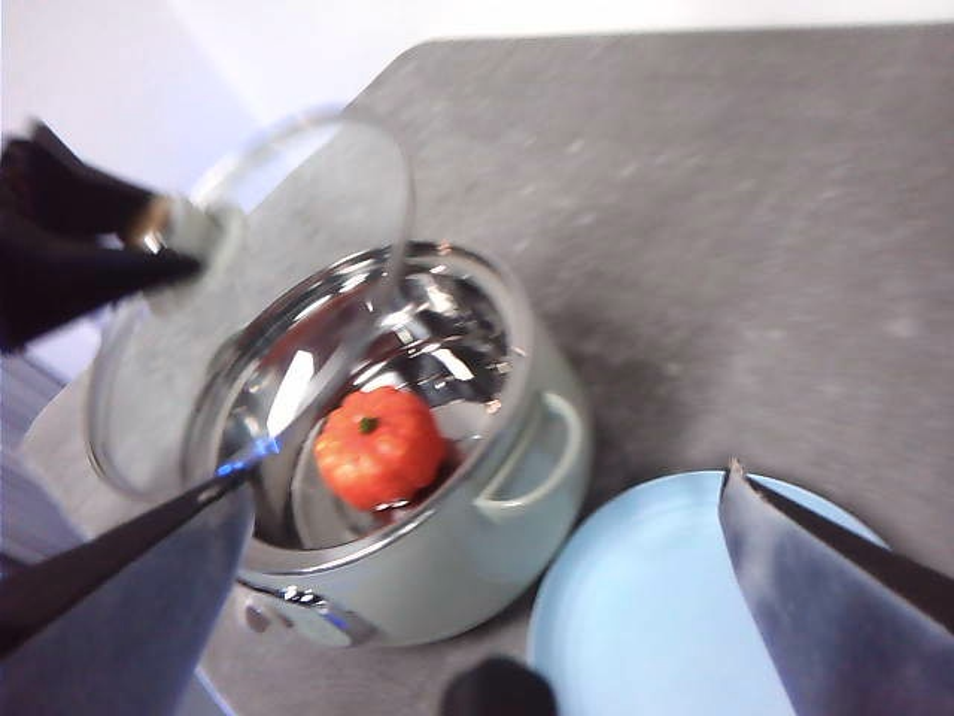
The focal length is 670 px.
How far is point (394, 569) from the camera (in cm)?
33.9
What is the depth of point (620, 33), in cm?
79.4
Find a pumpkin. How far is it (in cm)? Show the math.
Position in the image: (380, 445)
Edges: (334, 494), (425, 403)
Size in pixels = sqrt((425 - 334)^2 + (494 - 403)^2) = 129 px
Physical size ≈ 7.8 cm
Depth = focal length * physical size / size in pixels = 670 * 7.8 / 129 = 40.5 cm
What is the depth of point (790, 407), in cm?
42.9
